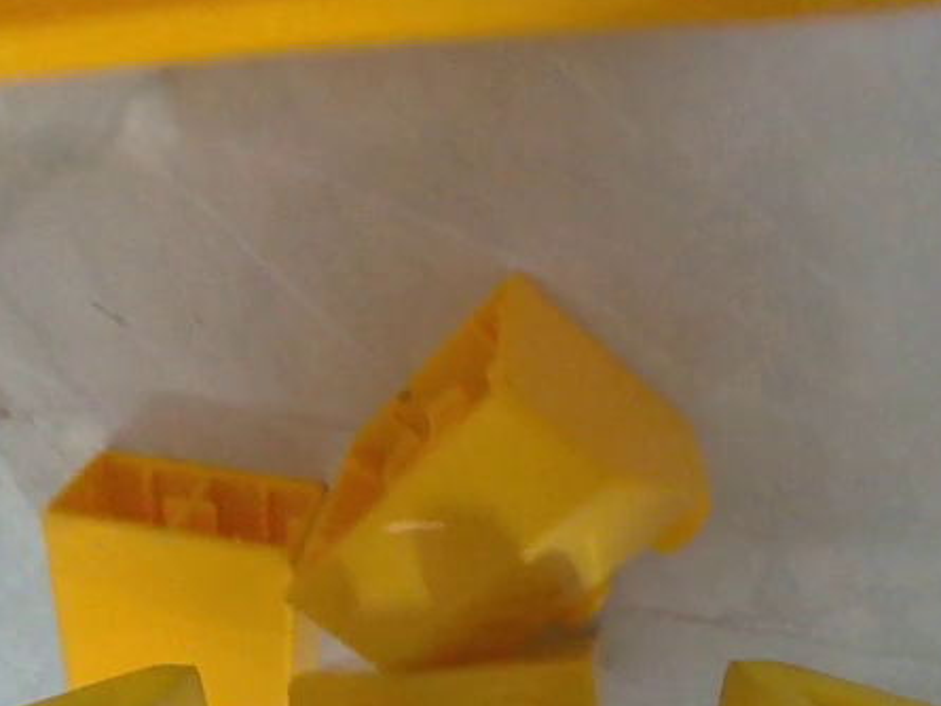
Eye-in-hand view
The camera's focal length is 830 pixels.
**Question:** Quick check: is the yellow brick at <487, 506> too wide for fingers that open to 8cm?
**Answer:** Nope

**Question:** In camera-relative terms, what left/right, up/down and forward/back movement carries the yellow lego at <168, 550> to the position of the yellow brick at <487, 506>? Measure in cm. Use signs: + is left and up and forward.
**Answer:** -3.7, 0.9, -2.6

